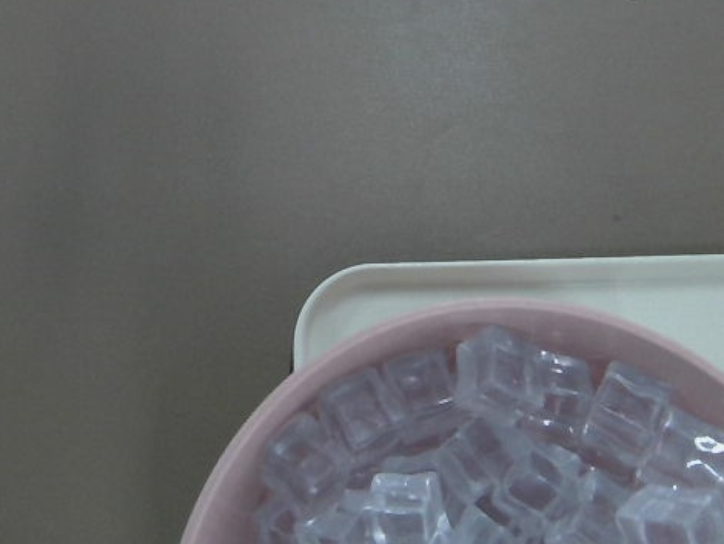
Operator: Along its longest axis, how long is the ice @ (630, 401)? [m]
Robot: 0.035 m
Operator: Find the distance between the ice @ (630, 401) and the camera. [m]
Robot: 0.228 m
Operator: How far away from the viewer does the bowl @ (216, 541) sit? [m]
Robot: 0.217 m
